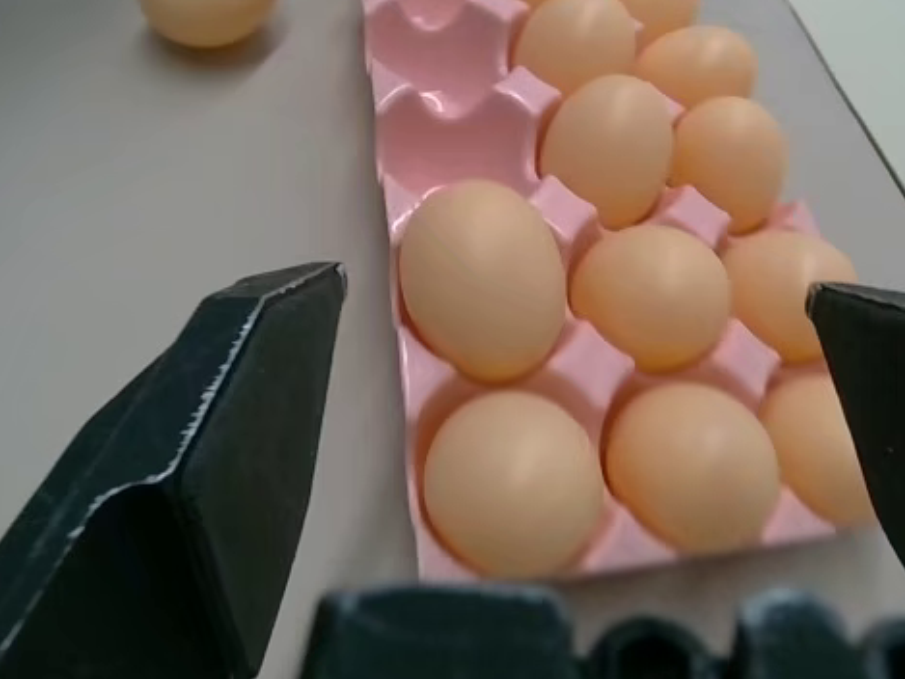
> Judging by the image, how wide do you think the egg @ (479, 267) is?
(1) 3.9 cm
(2) 2.2 cm
(3) 11.5 cm
(4) 6.6 cm
(1)
